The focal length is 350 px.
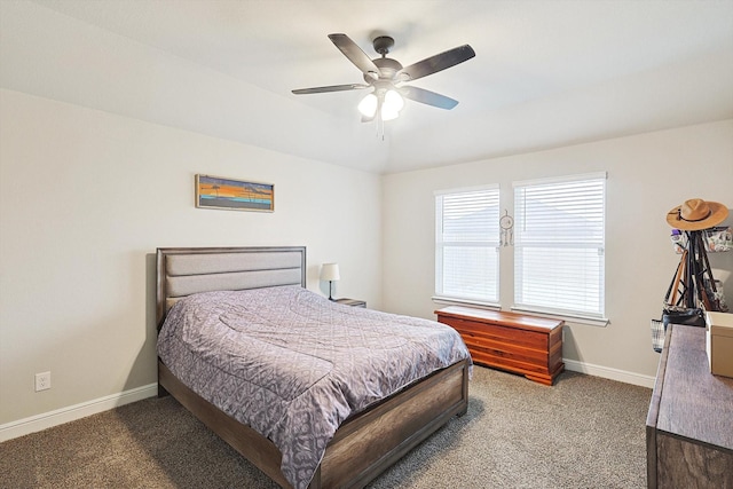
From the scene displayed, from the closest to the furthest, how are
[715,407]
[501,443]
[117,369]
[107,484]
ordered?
[715,407]
[107,484]
[501,443]
[117,369]

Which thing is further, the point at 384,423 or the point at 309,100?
the point at 309,100

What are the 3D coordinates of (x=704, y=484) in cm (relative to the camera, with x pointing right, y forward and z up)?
(82, 85, -58)

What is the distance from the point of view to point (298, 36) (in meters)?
2.34

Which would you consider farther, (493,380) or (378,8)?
(493,380)

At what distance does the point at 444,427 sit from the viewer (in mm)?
2551

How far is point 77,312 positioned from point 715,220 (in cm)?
479

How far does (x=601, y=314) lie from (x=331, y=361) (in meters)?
2.98

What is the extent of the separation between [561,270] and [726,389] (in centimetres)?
273

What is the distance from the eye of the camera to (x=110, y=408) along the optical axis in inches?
112

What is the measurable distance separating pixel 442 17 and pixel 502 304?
3.10 m

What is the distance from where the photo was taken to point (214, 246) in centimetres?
343

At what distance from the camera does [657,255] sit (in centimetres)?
318

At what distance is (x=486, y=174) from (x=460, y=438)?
2.96 metres

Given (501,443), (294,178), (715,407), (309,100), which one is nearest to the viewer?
(715,407)

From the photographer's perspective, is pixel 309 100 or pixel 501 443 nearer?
pixel 501 443

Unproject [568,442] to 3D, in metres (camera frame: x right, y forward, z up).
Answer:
(1.35, 2.36, -1.32)

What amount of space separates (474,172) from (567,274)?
5.16ft

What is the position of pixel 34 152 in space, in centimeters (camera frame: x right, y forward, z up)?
(-235, 250, 65)

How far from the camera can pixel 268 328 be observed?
2.61 m

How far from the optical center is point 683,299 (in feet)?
9.24

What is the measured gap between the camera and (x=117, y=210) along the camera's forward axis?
113 inches

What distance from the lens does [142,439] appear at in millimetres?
2406
